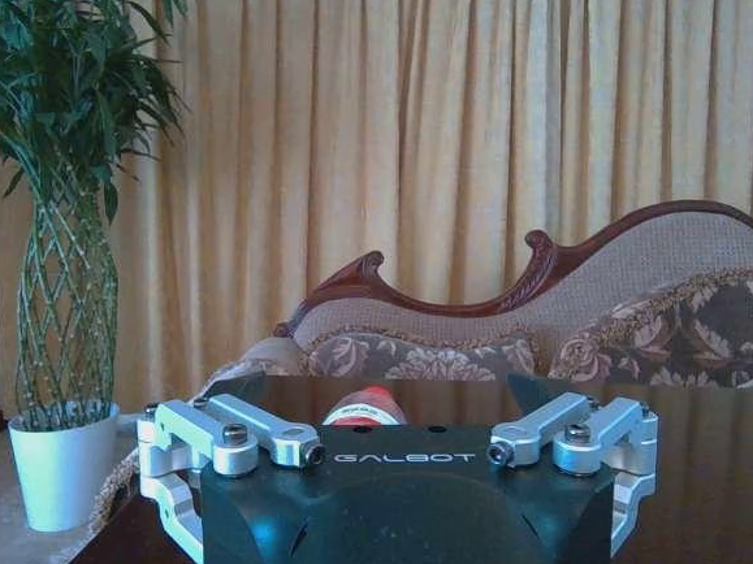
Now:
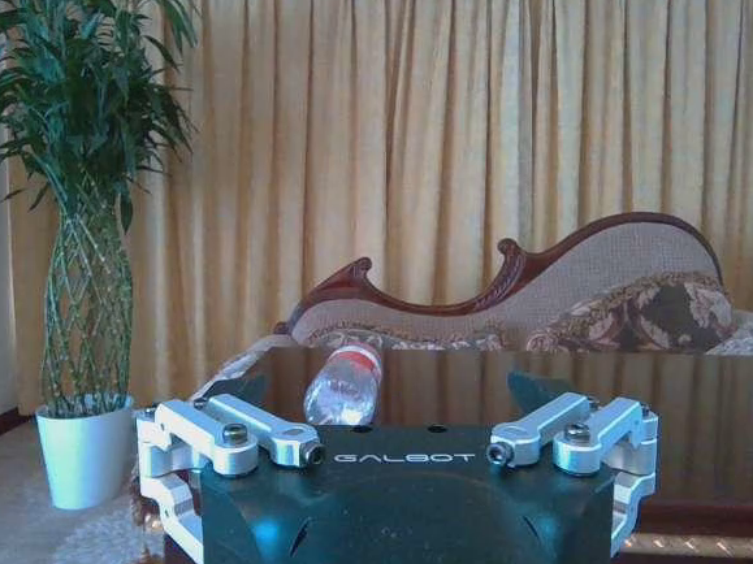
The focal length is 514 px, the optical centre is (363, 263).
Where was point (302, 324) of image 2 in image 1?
[305, 326]
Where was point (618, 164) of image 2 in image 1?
[656, 148]
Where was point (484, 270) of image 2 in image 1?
[507, 267]
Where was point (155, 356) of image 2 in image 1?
[148, 357]
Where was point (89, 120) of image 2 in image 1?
[64, 95]
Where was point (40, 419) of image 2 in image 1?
[13, 431]
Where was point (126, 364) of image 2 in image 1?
[111, 369]
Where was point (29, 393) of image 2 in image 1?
[10, 398]
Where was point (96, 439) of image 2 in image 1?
[76, 454]
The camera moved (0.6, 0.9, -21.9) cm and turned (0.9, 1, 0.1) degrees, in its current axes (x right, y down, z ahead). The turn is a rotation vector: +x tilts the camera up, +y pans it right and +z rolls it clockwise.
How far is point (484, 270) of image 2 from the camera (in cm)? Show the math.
Match in image 1: (507, 267)
Lens distortion: small
With the camera's turn undone = (507, 267) rotated by (-0.9, -1, -0.1) degrees = (497, 275)
Shift in x = 497 - 484 = 13 px
Pixels from centre = 497 - 363 = 134 px
Depth = (focal length * move right - pixels from centre * move ahead) / shift = (514 * 0.6 - 134 * (-21.9)) / 13 = (308.4 - (-2934.6)) / 13 = 3243 / 13 = 249.5 cm
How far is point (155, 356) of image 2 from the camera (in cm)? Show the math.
Match in image 1: (148, 357)
Lens distortion: small
With the camera's turn undone = (148, 357) rotated by (-0.9, -1, -0.1) degrees = (137, 366)
Shift in x = 137 - 155 = -18 px
Pixels from centre = 137 - 363 = -226 px
Depth = (focal length * move right - pixels from centre * move ahead) / shift = (514 * 0.6 - (-226) * (-21.9)) / (-18) = (308.4 - 4949.4) / (-18) = -4641 / (-18) = 257.8 cm
